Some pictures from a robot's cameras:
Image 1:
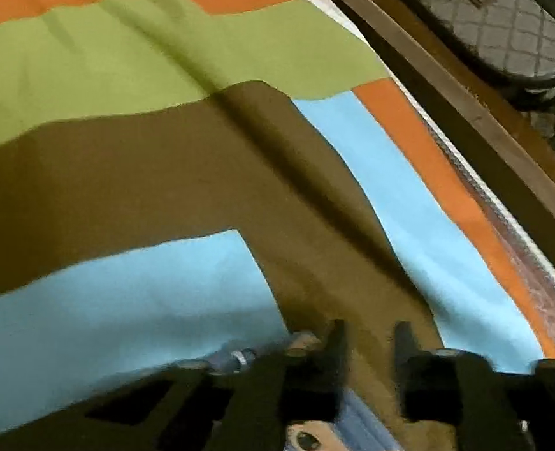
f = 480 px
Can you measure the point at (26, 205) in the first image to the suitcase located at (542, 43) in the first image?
37.2 cm
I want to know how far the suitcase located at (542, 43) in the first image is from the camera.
31.9 cm
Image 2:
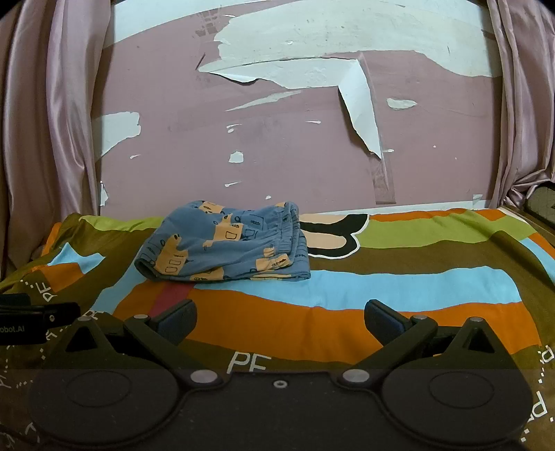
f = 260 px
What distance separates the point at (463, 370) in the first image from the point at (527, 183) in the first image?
25.9 cm
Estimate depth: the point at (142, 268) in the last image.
29.9 cm
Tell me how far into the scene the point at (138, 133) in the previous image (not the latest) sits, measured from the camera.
20.8 cm
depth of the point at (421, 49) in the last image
36.2 cm
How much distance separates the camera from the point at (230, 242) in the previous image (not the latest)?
19.9 cm
